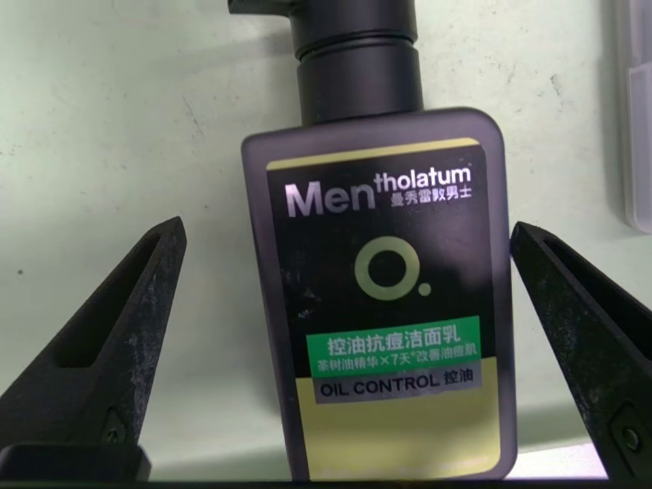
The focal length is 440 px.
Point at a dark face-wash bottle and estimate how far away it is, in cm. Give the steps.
Position in the image: (378, 182)
Opposite edges: (256, 248), (507, 226)
Span in the image = sqrt((507 - 256)^2 + (248 - 226)^2) = 252 px
Physical span: about 6.2 cm
Distance = focal length * physical span / span in the image = 440 * 6.2 / 252 = 10.8 cm
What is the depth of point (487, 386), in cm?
11.3
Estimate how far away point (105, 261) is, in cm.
14.5
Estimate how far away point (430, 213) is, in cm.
10.4
